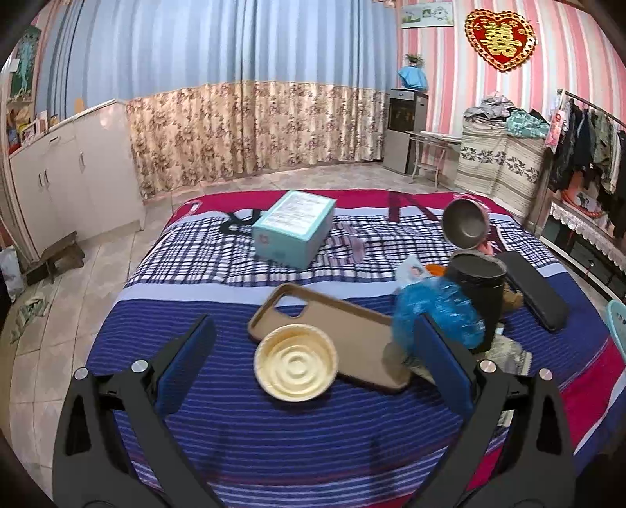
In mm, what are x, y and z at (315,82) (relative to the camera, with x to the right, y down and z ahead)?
(30, -1690, 2041)

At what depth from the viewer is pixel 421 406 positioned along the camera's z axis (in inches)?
5.67

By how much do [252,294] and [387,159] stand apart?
2.86 m

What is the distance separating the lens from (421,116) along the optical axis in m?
2.24

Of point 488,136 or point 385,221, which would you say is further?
point 488,136

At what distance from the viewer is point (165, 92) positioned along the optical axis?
1404 millimetres

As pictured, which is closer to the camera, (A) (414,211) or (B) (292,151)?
(A) (414,211)

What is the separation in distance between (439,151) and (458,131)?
1.135ft

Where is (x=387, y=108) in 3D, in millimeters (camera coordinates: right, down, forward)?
(906, -1697, 2471)

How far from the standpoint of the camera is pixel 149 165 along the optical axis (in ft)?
5.38

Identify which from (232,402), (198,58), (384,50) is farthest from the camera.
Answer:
(384,50)

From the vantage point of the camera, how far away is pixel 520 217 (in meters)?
1.42

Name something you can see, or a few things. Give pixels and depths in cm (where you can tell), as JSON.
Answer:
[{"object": "teal box", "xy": [293, 229], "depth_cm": 27.0}, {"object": "shallow cream paper bowl", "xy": [295, 362], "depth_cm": 17.1}, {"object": "tan phone case", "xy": [332, 332]}, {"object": "crumpled blue plastic bag", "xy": [434, 313]}, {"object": "striped bedspread", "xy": [274, 430], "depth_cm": 13.3}, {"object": "pink bowl", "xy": [465, 223], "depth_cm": 31.4}]

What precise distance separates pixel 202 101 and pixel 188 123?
22.6 cm

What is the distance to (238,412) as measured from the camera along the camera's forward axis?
0.14 m

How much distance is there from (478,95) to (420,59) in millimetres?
862

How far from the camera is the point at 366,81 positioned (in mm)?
2222

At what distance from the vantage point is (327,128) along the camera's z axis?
2.39 metres
